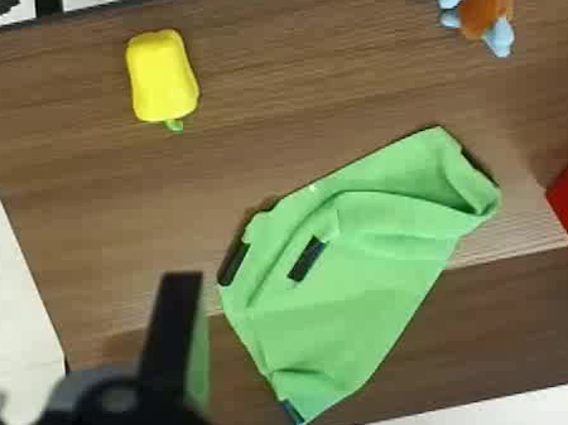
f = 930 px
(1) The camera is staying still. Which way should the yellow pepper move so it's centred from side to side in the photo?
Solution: right
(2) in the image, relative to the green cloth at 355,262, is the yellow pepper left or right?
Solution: left
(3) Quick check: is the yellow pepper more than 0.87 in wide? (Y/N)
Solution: Y
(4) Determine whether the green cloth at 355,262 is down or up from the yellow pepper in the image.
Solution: down
